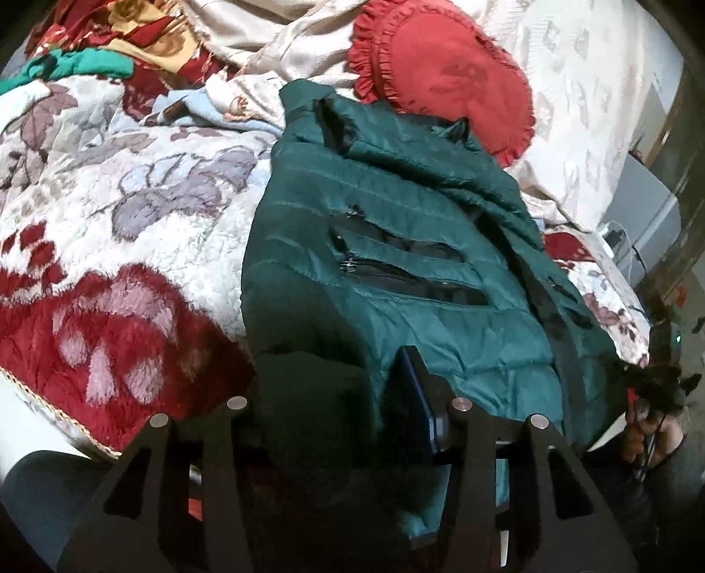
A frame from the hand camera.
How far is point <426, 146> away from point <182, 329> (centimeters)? 31.0
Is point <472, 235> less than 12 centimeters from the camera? no
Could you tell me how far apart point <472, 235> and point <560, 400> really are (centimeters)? 15.9
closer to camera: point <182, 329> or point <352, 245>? point <182, 329>
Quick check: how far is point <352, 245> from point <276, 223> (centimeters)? 4.5
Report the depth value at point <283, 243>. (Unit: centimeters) 13.5
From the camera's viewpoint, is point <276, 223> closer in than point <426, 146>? yes
